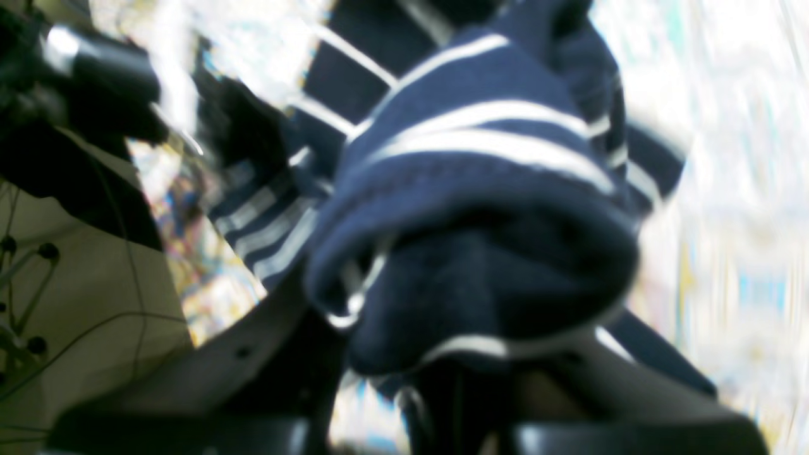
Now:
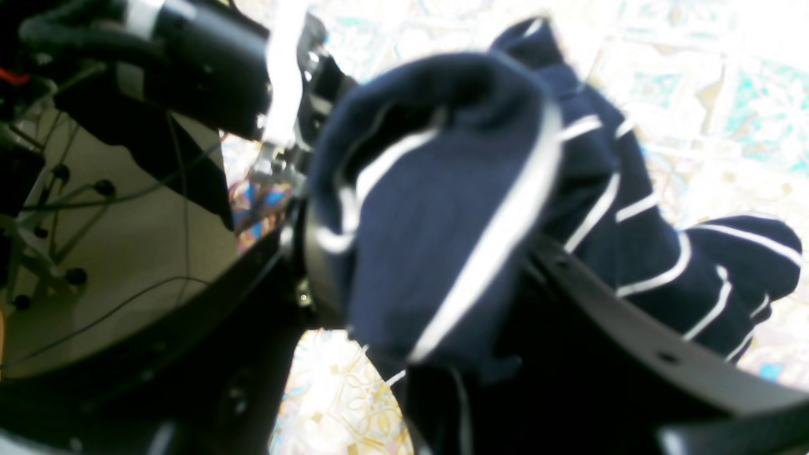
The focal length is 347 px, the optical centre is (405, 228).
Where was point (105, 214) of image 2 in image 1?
[52, 277]
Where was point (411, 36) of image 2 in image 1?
[299, 32]
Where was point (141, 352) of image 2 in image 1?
on the gripper
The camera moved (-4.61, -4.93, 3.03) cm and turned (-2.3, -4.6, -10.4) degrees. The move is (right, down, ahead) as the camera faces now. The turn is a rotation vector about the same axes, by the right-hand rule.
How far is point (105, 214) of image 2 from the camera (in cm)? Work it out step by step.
Match in image 1: (52, 277)
Lens distortion: small
Without the rotation = (52, 277) rotated by (2.3, 4.6, 10.4) degrees = (103, 203)
Shift in y = 203 - 214 = -11 px
Pixels from centre = 203 - 228 = -25 px
Depth = (focal length * move down - pixels from centre * move ahead) / shift = (347 * (-4.93) - (-25) * 3.03) / (-11) = (-1710.71 - (-75.75)) / (-11) = -1634.96 / (-11) = 148.6 cm
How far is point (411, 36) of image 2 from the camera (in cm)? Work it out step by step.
Match in image 1: (299, 32)
Lens distortion: small
Without the rotation = (299, 32) rotated by (2.3, 4.6, 10.4) degrees = (365, 3)
Shift in x = 365 - 411 = -46 px
Pixels from centre = 365 - 405 = -40 px
Depth = (focal length * move right - pixels from centre * move ahead) / shift = (347 * (-4.61) - (-40) * 3.03) / (-46) = (-1599.67 - (-121.2)) / (-46) = -1478.47 / (-46) = 32.1 cm
